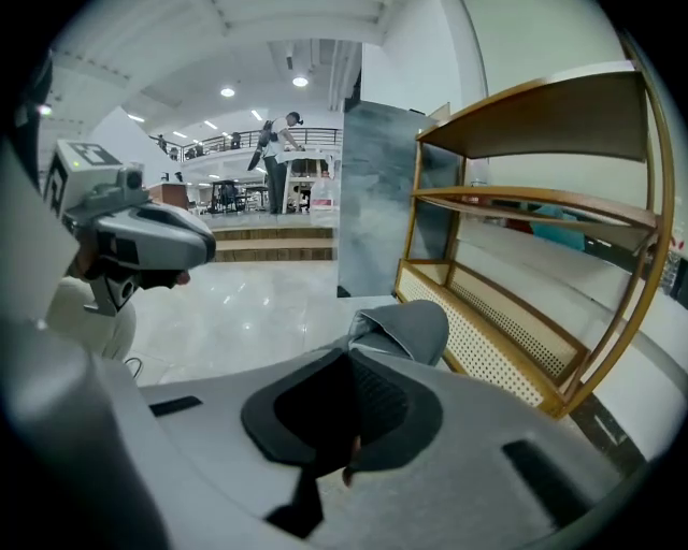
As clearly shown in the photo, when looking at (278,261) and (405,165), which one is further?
(278,261)

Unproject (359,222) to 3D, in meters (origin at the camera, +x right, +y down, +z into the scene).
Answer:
(0.056, -0.175, 0.601)

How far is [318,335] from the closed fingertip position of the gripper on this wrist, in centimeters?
43.2

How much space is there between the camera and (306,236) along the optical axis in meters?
1.429

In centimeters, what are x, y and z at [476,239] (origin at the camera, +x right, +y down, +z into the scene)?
(54.2, -12.1, 54.7)

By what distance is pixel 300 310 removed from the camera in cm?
61.5

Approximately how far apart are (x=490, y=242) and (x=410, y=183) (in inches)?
15.25

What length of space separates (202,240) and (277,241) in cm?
132.2

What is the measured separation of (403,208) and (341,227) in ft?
0.855

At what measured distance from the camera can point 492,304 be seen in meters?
0.468

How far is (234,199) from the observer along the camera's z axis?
3.537m

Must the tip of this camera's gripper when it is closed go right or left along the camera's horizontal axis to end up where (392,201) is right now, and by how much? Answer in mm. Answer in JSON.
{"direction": "right", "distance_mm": 193}

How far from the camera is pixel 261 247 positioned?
3.641 ft

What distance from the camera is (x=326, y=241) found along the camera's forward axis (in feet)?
4.457

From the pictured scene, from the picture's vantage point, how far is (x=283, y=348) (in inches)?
17.12

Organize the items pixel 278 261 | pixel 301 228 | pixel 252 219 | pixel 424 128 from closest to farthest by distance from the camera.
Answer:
1. pixel 424 128
2. pixel 278 261
3. pixel 301 228
4. pixel 252 219

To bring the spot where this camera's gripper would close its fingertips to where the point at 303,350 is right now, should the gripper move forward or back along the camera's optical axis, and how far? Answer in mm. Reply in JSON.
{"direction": "forward", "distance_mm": 327}

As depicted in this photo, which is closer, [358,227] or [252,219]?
[358,227]

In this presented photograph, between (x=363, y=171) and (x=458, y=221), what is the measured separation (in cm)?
48.3

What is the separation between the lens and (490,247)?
0.484 metres

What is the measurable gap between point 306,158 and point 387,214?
1629 millimetres

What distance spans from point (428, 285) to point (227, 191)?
482.5cm

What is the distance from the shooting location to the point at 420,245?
2.202 feet

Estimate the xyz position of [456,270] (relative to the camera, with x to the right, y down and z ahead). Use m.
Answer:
(0.520, 0.008, 0.664)

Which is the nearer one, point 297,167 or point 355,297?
point 355,297

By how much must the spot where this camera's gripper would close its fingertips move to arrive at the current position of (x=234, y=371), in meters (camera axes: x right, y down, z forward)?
(-0.286, 0.221, 0.229)

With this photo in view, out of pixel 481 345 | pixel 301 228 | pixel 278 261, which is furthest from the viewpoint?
pixel 301 228
